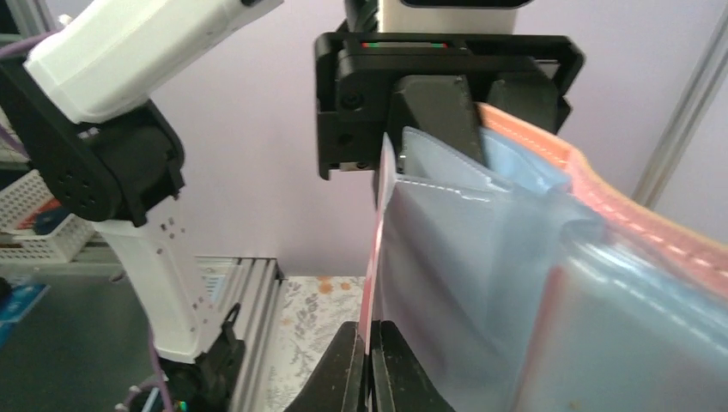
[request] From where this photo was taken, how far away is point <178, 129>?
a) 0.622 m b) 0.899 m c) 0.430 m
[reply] a
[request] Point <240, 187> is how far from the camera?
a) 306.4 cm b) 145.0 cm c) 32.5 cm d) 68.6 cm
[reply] d
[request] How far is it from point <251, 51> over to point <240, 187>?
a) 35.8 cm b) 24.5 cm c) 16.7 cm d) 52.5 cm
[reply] b
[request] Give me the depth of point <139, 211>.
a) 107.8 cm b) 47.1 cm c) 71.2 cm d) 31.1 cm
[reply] d
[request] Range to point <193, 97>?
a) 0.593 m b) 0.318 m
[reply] a
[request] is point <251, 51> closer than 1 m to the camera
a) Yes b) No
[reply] a
